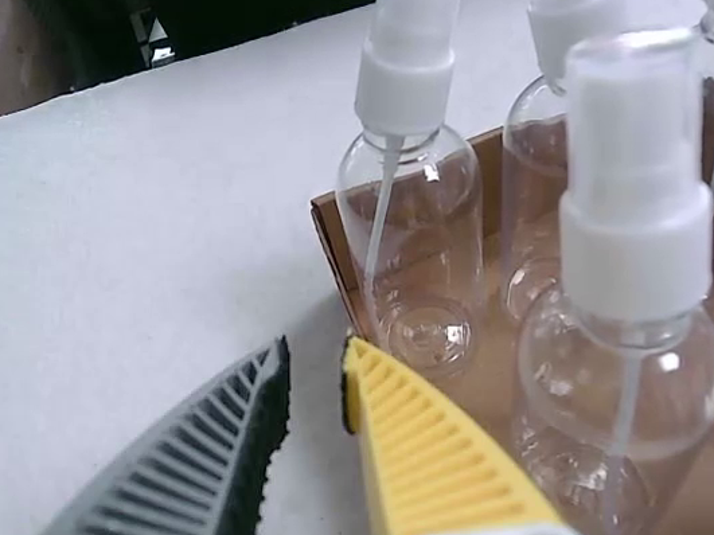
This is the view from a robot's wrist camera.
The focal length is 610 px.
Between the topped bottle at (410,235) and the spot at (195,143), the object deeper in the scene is the spot at (195,143).
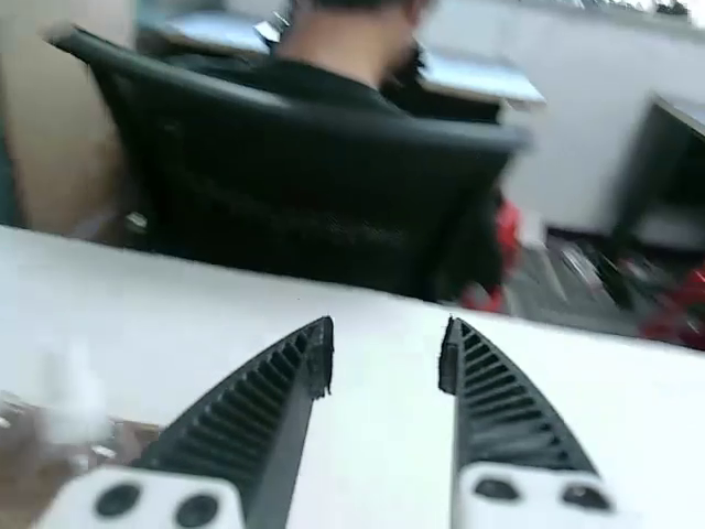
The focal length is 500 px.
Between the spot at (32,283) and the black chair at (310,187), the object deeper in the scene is the black chair at (310,187).
